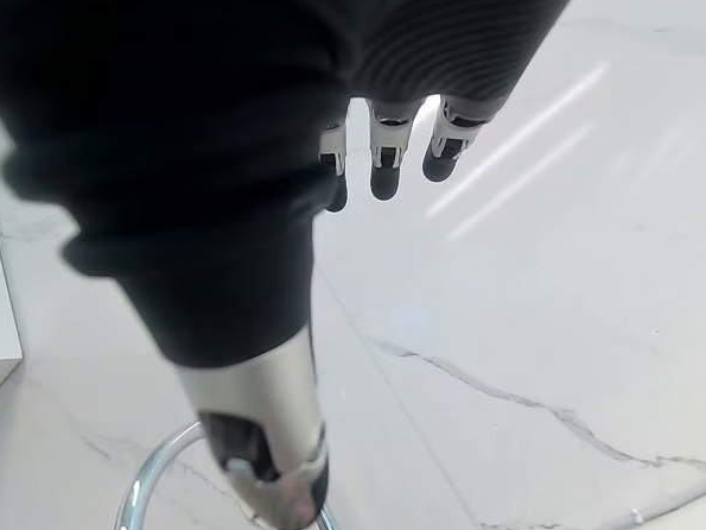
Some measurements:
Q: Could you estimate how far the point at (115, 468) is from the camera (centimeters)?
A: 53 cm
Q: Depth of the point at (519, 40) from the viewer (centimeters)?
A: 8 cm
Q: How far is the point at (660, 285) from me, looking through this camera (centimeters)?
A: 40 cm
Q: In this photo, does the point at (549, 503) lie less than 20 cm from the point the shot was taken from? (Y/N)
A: N
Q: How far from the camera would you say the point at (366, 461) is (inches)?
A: 17 in
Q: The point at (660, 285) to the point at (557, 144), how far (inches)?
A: 8 in
